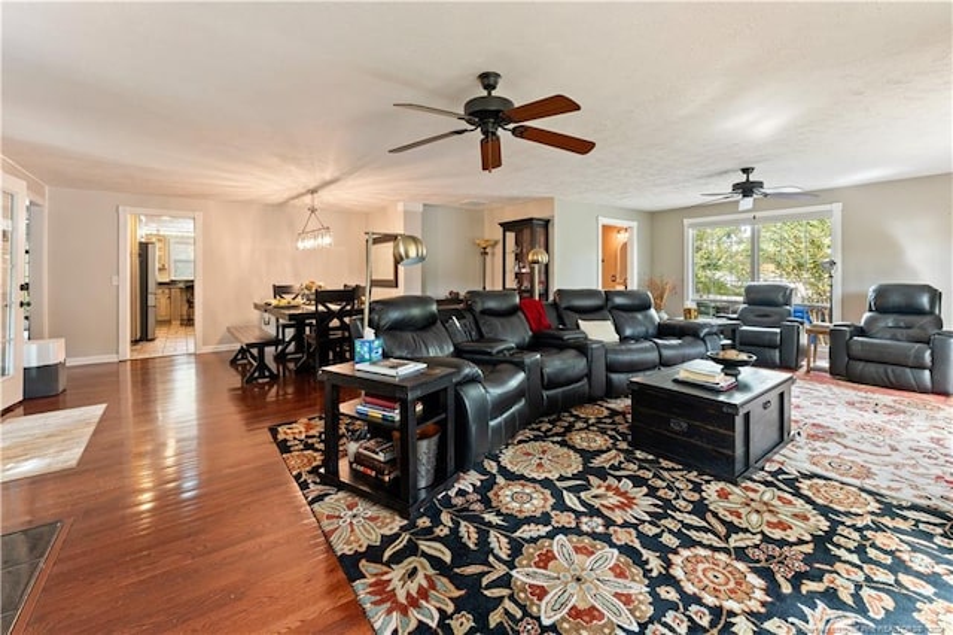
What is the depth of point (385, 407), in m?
2.287
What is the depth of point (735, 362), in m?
2.914
